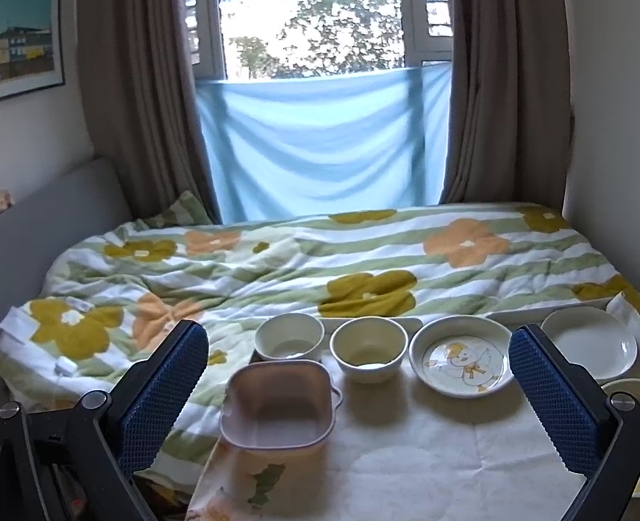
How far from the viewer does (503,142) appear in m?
1.329

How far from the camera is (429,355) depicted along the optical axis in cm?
54.5

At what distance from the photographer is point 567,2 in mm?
933

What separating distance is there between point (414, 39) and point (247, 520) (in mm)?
1704

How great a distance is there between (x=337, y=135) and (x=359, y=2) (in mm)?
635

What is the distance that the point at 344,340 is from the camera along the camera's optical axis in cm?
54.6

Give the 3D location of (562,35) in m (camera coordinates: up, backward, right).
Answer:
(0.909, -1.010, 0.977)

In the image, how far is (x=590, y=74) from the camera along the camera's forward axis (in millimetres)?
952

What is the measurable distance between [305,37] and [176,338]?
5.359 feet

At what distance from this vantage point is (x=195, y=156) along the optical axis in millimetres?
1576

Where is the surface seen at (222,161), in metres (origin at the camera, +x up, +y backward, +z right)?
(0.465, -1.647, -0.477)

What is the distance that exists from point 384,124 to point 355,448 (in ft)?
4.643

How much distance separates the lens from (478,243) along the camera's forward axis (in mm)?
1139

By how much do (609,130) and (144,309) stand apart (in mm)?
1673

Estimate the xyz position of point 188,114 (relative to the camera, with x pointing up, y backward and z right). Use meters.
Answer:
(0.637, -1.460, -0.610)

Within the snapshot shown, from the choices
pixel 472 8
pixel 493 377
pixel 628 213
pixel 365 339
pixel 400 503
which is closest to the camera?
pixel 400 503

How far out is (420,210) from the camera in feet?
4.431

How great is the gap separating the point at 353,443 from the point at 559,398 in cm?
41.2

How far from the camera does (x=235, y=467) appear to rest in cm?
41.1

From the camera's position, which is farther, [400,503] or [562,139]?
[562,139]

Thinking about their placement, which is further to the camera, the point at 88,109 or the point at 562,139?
the point at 88,109

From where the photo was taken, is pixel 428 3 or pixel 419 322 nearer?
pixel 419 322

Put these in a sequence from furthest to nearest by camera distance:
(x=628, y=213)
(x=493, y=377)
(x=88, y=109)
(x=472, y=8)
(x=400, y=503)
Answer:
(x=88, y=109), (x=472, y=8), (x=628, y=213), (x=493, y=377), (x=400, y=503)
